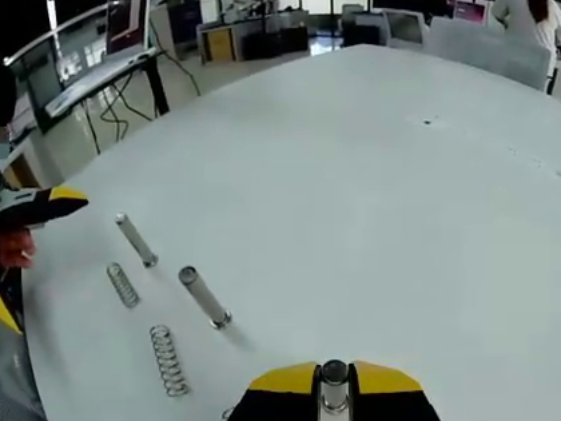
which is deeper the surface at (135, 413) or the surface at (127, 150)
surface at (127, 150)

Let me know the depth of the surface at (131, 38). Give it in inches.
20.0

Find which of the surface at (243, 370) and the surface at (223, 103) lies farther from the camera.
surface at (223, 103)

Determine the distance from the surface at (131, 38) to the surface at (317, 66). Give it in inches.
19.6

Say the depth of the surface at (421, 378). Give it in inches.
5.3

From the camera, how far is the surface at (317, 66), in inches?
28.0

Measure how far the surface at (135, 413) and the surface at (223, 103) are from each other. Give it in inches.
21.7

